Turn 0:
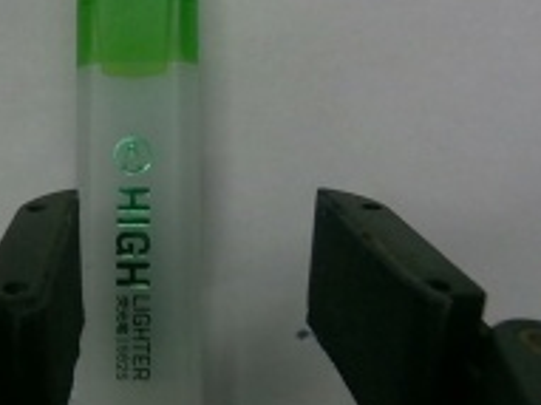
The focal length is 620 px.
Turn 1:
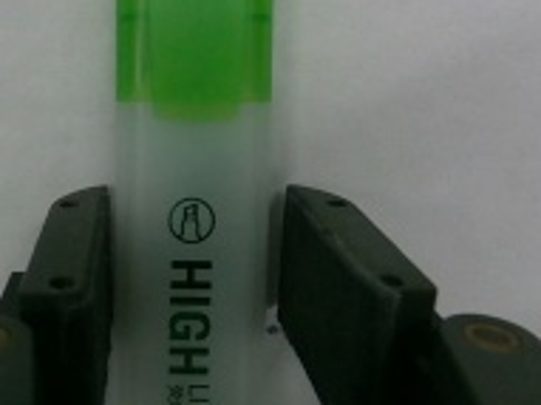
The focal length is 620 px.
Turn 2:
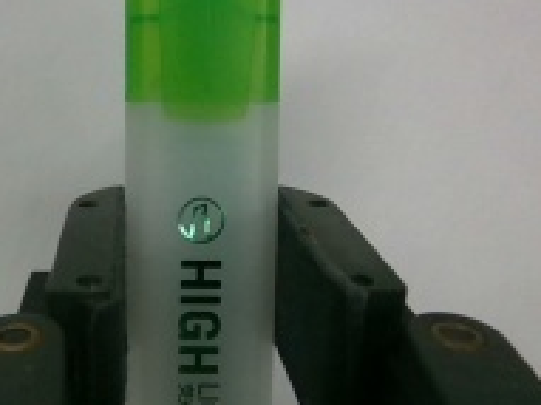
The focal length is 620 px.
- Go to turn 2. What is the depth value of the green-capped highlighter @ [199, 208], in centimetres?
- The distance from the camera to the green-capped highlighter @ [199, 208] comes out to 8.2cm.
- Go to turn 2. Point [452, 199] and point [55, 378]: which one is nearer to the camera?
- Looking at point [452, 199] and point [55, 378], what sits nearer the lens is point [55, 378].
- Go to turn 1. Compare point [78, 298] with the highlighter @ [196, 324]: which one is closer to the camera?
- Measured from the camera, the closer of point [78, 298] and the highlighter @ [196, 324] is point [78, 298].
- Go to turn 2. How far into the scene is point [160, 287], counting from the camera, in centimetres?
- Along the camera's viewing axis, point [160, 287] is 8.4cm out.
